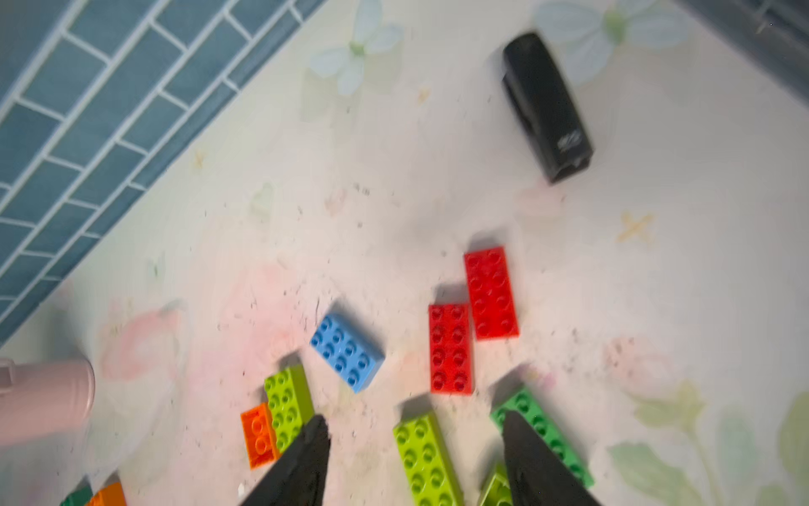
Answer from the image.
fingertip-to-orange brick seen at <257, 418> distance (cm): 25
